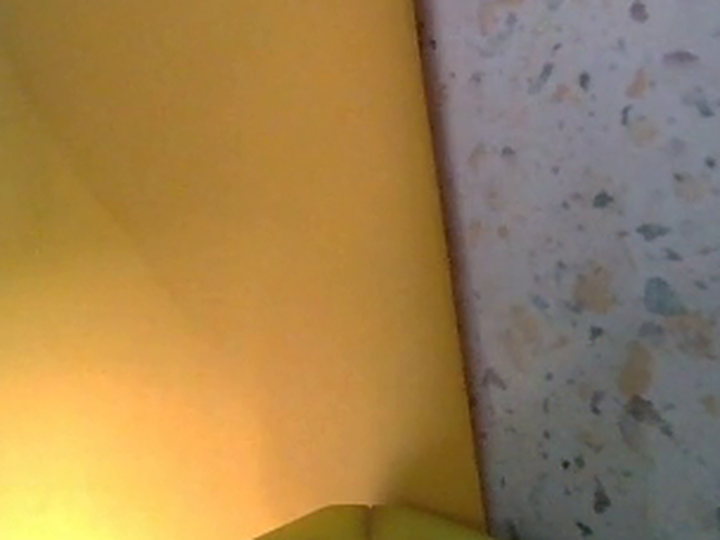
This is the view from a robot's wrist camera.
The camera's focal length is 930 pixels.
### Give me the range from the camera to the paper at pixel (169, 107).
111 mm

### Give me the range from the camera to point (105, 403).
136 mm

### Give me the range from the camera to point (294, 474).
104 mm

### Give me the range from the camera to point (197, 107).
107 mm

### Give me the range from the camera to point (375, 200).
88 mm

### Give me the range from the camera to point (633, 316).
73 mm

